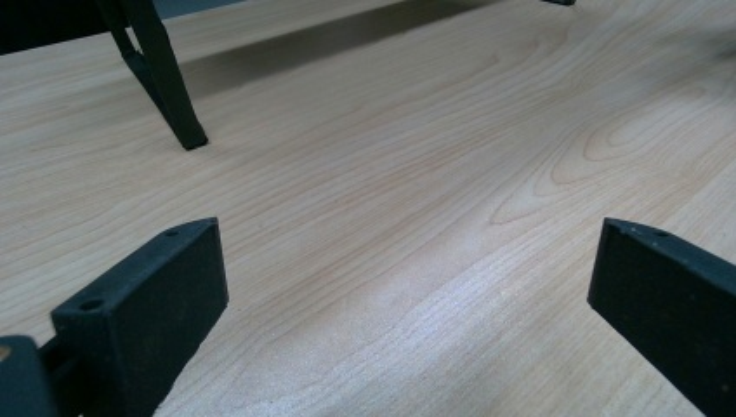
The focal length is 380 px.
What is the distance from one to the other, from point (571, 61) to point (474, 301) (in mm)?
197

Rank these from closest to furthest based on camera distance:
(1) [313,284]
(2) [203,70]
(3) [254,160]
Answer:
(1) [313,284], (3) [254,160], (2) [203,70]

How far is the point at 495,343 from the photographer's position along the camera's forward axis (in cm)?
10.8

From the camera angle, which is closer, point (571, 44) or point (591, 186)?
point (591, 186)

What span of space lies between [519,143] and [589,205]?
1.83 inches

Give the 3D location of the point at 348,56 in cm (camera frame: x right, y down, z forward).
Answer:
(-1.3, -10.6, 26.3)

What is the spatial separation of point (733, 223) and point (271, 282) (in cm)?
16.7

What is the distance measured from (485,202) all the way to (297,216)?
0.07m

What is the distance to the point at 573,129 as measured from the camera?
18.4 cm

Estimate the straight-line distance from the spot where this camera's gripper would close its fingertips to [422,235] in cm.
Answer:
2.9

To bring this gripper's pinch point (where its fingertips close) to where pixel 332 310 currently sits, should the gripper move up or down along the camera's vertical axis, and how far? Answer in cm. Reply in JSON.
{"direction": "down", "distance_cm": 2.5}

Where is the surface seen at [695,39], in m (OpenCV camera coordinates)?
(0.224, -0.115, 0.254)

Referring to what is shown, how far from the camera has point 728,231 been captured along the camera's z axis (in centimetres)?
13.3

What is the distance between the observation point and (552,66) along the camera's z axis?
235mm

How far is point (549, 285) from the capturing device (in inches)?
4.75

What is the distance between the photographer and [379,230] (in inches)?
5.60

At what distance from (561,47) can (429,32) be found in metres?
0.10

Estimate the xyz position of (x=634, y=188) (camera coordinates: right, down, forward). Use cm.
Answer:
(10.9, -0.8, 15.2)

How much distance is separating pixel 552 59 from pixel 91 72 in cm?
31.6

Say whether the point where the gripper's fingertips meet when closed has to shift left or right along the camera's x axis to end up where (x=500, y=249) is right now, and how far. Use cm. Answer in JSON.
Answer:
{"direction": "right", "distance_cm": 3.7}

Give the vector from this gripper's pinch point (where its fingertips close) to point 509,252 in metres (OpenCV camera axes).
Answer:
(0.039, 0.009, 0.019)

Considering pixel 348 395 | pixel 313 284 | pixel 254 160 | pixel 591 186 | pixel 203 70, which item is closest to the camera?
pixel 348 395

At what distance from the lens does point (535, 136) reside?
0.18m

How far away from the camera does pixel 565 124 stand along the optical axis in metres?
0.19

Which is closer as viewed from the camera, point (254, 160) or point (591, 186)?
point (591, 186)

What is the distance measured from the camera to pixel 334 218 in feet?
0.49
